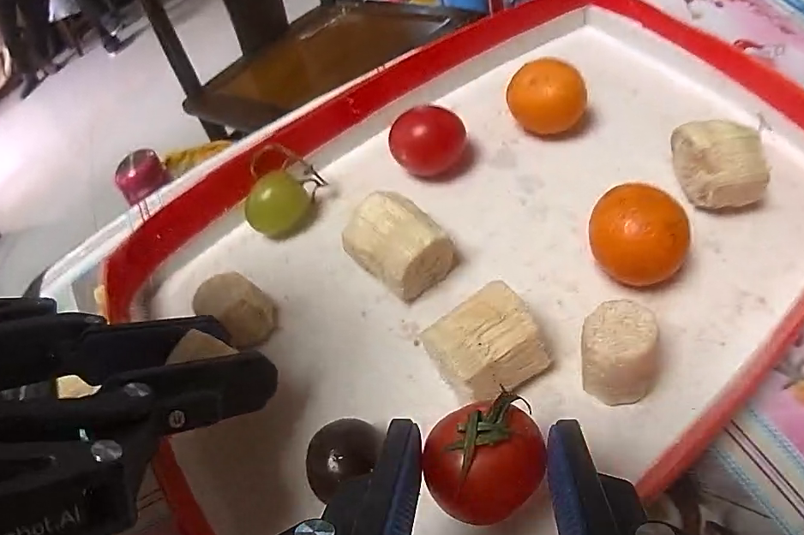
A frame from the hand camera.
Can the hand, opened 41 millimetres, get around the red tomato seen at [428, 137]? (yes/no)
yes
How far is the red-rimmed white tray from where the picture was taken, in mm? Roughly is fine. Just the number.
178
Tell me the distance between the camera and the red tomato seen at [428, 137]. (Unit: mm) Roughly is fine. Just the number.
203
